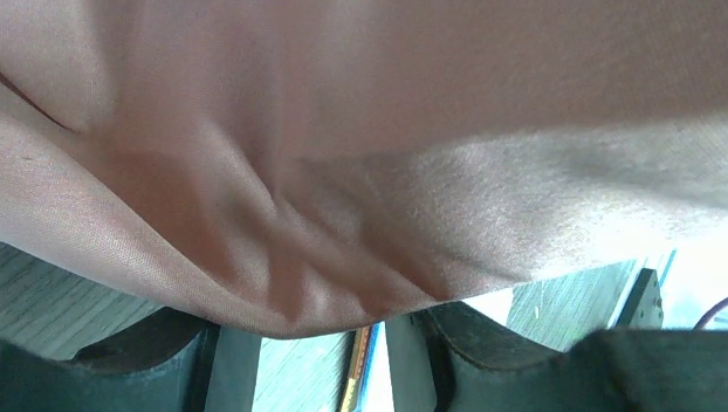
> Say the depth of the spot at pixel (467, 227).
72 millimeters
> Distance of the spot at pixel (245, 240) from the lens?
93 millimeters
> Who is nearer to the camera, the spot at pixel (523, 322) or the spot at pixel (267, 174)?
the spot at pixel (267, 174)
